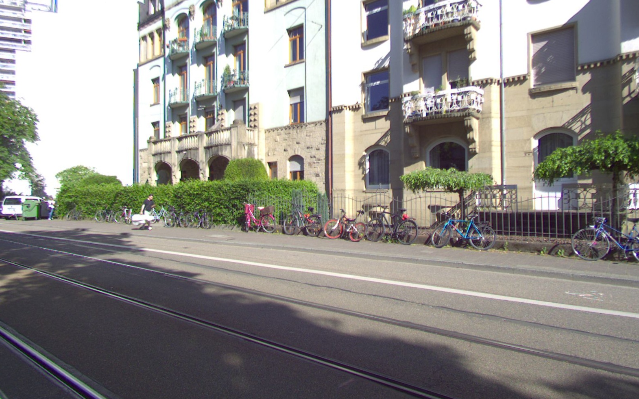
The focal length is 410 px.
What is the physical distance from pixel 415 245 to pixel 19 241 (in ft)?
46.1

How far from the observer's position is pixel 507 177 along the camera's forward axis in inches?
626

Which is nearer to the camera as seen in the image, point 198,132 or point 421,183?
point 421,183

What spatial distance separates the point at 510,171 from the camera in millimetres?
15832

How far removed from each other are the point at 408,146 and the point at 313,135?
576 cm

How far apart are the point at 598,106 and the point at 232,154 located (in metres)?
16.9

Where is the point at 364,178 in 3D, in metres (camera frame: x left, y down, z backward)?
(-2.18, -1.00, -19.91)

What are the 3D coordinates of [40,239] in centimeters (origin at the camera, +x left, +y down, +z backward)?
(1099, 153, -1574)

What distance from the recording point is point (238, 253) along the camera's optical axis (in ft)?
35.9

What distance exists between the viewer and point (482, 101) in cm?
1597

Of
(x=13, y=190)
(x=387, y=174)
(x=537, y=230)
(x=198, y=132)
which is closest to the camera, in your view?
(x=537, y=230)

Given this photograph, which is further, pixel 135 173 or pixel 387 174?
pixel 135 173

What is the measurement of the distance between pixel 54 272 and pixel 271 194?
32.1 feet

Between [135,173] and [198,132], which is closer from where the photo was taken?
[198,132]

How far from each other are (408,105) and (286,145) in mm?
7849

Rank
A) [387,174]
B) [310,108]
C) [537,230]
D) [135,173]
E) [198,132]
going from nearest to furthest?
[537,230], [387,174], [310,108], [198,132], [135,173]

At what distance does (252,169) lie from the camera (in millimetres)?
18207

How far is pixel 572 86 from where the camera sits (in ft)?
47.6

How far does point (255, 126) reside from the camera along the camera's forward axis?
23.6 metres

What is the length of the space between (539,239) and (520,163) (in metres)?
5.95

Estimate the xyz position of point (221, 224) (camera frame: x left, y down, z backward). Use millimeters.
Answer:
(4160, 1042, -17144)

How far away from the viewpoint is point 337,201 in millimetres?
20422

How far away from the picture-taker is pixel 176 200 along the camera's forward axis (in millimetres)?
19182
